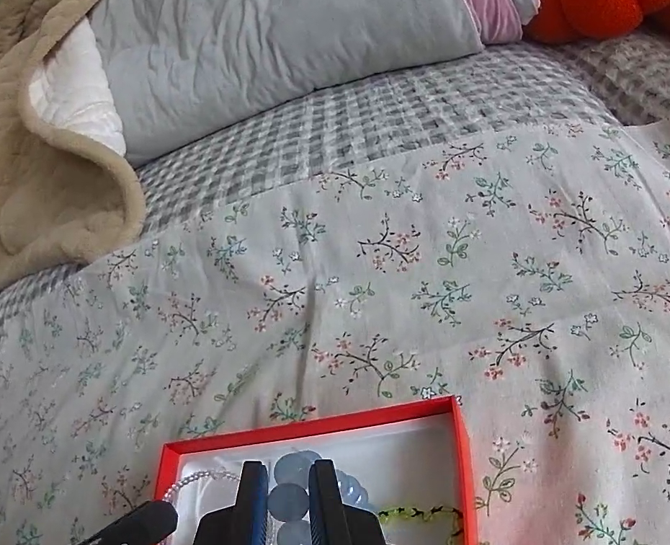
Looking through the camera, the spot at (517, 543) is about 0.183 meters away.
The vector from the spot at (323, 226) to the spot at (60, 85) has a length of 0.561 meters.
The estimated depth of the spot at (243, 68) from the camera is 0.595 meters.
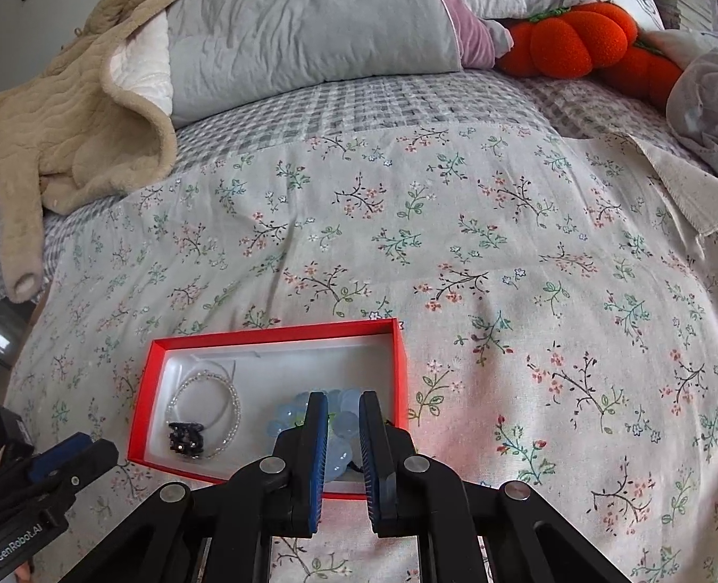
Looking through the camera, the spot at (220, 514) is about 0.054 meters away.
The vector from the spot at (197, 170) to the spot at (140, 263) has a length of 0.153 meters.
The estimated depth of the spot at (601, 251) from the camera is 0.246 meters.
